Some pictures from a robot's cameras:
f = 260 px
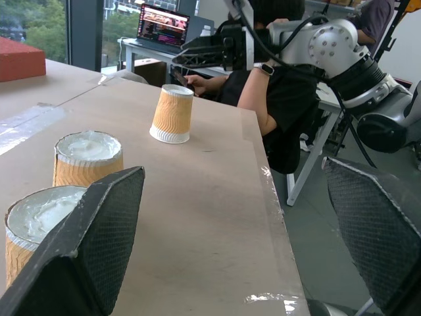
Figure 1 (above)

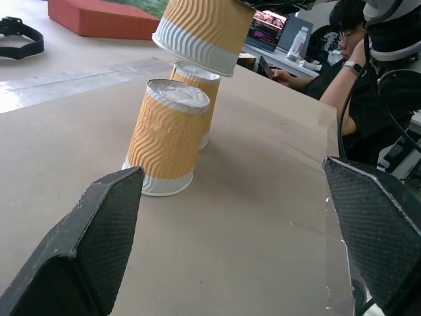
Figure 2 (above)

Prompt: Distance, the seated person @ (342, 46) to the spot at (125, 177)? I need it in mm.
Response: About 1080 mm, straight-line.

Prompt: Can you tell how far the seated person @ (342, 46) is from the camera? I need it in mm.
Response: Close to 941 mm.

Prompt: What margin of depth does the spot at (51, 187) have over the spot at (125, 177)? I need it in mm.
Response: Around 110 mm deeper.

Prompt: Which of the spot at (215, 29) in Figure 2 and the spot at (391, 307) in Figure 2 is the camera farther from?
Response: The spot at (215, 29) in Figure 2 is farther.

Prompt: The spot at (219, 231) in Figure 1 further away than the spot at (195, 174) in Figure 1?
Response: no

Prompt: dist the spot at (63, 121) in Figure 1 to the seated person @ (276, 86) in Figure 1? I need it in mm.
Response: About 677 mm apart.

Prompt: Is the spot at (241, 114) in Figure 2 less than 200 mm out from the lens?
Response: no

